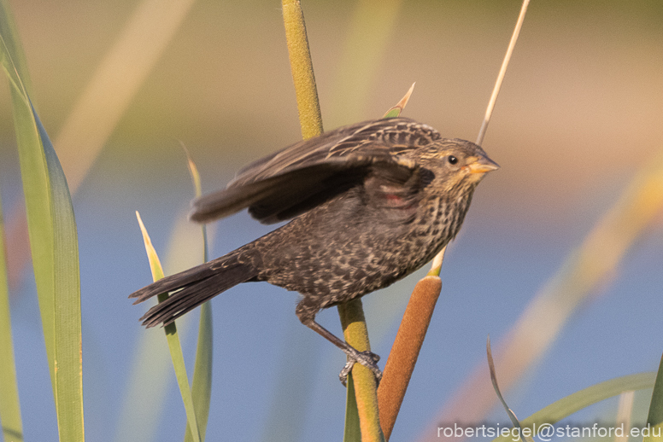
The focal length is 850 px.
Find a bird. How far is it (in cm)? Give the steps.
Pixel: (334, 219)
Edge pixels: (137, 301), (485, 153)
Size in the image = √((485 − 137)² + (301 − 153)²) = 378 px
Actual size ≈ 16.3 cm
Depth = focal length × actual size / size in the image = 850 × 16.3 / 378 = 36.7 cm
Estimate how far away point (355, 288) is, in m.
0.37
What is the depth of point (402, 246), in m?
0.36
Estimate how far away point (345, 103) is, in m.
0.37
